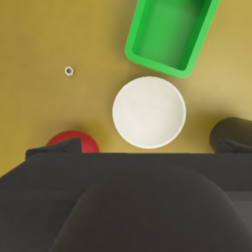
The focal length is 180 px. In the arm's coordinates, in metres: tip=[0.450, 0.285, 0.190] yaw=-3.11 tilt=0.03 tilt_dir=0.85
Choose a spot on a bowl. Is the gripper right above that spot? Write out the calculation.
Bowl: at (149, 112)
Where the gripper would land: (149, 118)
Gap right in the picture ≈ 0.000 m
Gap up in the picture ≈ 0.009 m
Picture right, in the arm's axes = (cos(yaw), sin(yaw)) = (cos(-3.11), sin(-3.11)) = (-1.000, -0.032)
Picture up, in the arm's axes = (-sin(yaw), cos(yaw)) = (0.032, -1.000)
Move = gap right × picture right + gap up × picture up = 0.000 × (-1.000, -0.032) + 0.009 × (0.032, -1.000) = (0.000, -0.009) m
New position = tip + move = (0.450, 0.285) + (0.000, -0.009) = (0.450, 0.276) m
Distance to move = √(0.000² + (-0.009)²) = 0.009 m
Lined up (within 0.02 m)? 0.009 < 0.02, so yes
